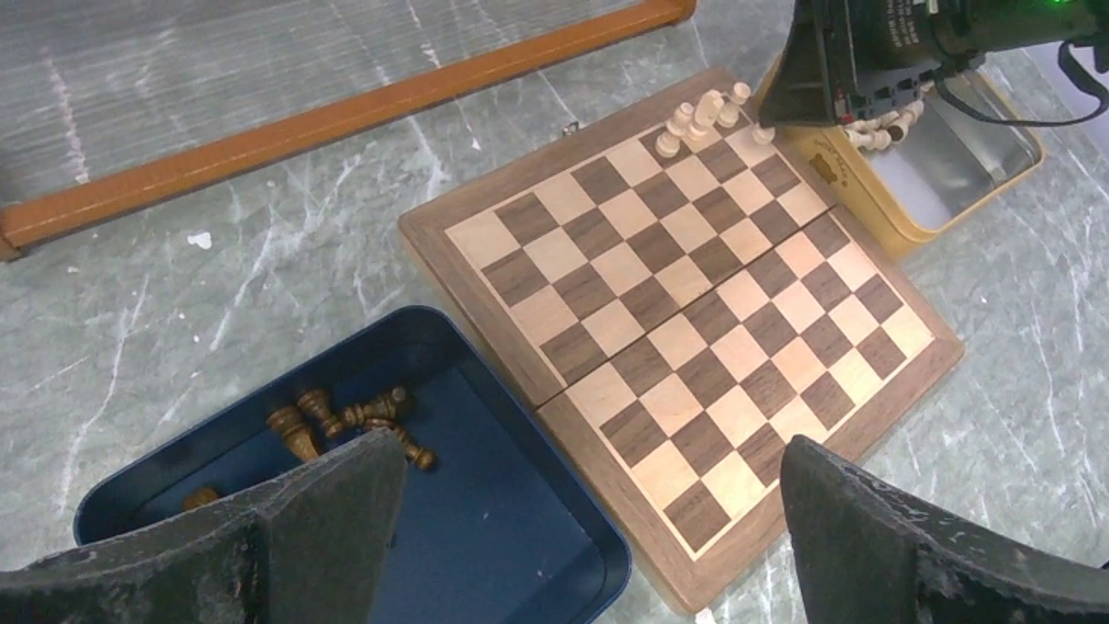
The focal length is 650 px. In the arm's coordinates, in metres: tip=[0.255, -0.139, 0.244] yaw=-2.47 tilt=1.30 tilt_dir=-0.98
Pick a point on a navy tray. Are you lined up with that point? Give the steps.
Navy tray: pixel (508, 558)
Spot straight below the gripper: (488, 558)
Error right in the image ≈ 0.011 m
Error up in the image ≈ 0.001 m
Image right, in the arm's axes = (cos(yaw), sin(yaw)) = (cos(-2.47), sin(-2.47)) = (-0.783, -0.622)
Image up, in the arm's axes = (-sin(yaw), cos(yaw)) = (0.622, -0.783)
Move = error right × image right + error up × image up = 0.011 × (-0.783, -0.622) + 0.001 × (0.622, -0.783) = (-0.008, -0.008) m
Target = tip + move = (0.255, -0.139) + (-0.008, -0.008) = (0.247, -0.147) m
Length of the move = √((-0.008)² + (-0.008)²) = 0.011 m
Lined up (within 0.02 m)? 0.011 < 0.02, so yes
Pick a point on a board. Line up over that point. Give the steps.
Board: pixel (704, 325)
Spot straight below the gripper: (488, 558)
Error right in the image ≈ 0.123 m
Error up in the image ≈ 0.147 m
Image right, in the arm's axes = (cos(yaw), sin(yaw)) = (cos(-2.47), sin(-2.47)) = (-0.783, -0.622)
Image up, in the arm's axes = (-sin(yaw), cos(yaw)) = (0.622, -0.783)
Move = error right × image right + error up × image up = 0.123 × (-0.783, -0.622) + 0.147 × (0.622, -0.783) = (-0.005, -0.192) m
Target = tip + move = (0.255, -0.139) + (-0.005, -0.192) = (0.250, -0.331) m
Length of the move = √((-0.005)² + (-0.192)²) = 0.192 m
Lined up to begin with (within 0.02 m)? 0.192 ≥ 0.02, so no
